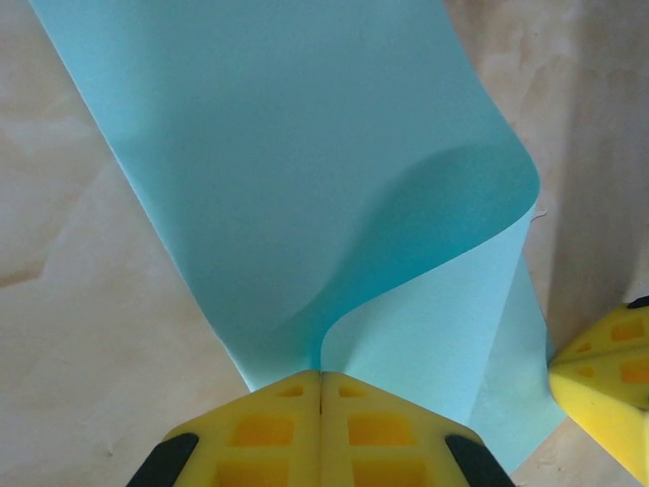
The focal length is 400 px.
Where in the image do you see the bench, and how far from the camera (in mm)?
[82,336], 81 mm

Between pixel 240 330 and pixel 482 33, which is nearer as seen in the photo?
pixel 240 330

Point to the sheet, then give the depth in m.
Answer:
(255, 152), 0.094 m

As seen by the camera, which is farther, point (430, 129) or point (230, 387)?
point (430, 129)

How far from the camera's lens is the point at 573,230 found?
14.3 cm

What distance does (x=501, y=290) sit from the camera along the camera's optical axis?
0.132 m

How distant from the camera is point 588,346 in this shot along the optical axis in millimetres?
140

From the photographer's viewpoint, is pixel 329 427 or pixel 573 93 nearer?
pixel 329 427

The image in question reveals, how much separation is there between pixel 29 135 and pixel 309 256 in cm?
6.4

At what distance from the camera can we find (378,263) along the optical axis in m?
0.112

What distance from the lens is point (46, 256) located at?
7.7cm

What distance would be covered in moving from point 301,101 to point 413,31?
0.040 meters

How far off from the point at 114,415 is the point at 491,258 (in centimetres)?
11.4

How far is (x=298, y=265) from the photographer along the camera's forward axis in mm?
102

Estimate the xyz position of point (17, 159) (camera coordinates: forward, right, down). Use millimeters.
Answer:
(74, -57, -16)

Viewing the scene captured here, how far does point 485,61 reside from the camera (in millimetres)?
120

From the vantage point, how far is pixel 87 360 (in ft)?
0.268

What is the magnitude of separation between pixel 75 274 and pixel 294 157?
0.055 m

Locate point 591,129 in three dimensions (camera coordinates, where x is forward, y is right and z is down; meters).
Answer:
(0.144, 0.100, -0.043)
